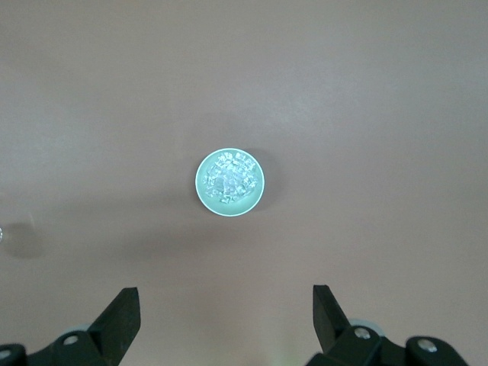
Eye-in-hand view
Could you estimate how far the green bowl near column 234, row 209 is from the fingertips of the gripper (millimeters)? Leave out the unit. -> 436
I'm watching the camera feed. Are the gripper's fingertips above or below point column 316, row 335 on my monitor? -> above
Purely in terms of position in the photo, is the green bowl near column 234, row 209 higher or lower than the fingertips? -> higher
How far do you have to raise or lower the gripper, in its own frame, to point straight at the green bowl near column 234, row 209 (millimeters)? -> down 41
